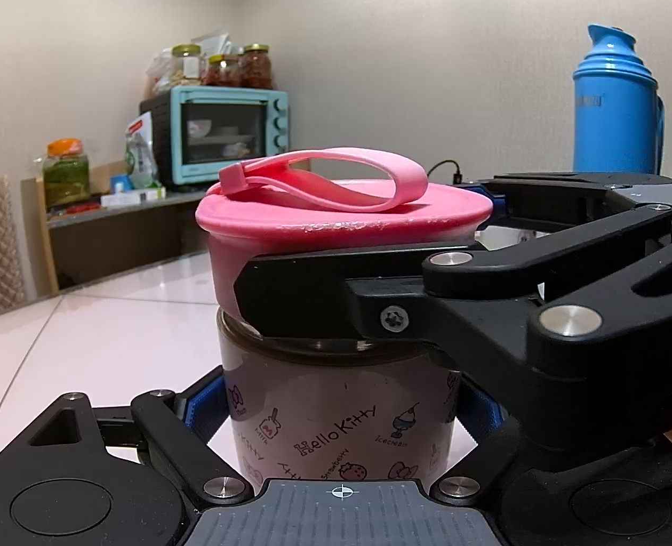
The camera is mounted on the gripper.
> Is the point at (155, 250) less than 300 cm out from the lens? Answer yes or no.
Yes.
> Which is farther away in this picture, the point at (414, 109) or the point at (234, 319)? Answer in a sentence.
Ranking the point at (414, 109) and the point at (234, 319) by depth, the farther comes out as the point at (414, 109).
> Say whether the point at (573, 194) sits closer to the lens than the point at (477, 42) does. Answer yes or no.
Yes.
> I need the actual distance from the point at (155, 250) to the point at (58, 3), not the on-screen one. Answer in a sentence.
The Euclidean distance from the point at (155, 250) to the point at (58, 3) measures 91.2 cm.
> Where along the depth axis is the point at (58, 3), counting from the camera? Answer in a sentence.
The distance from the camera to the point at (58, 3) is 78.6 cm.
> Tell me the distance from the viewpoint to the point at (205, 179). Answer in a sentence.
The point at (205, 179) has a depth from the camera of 110.4 cm.
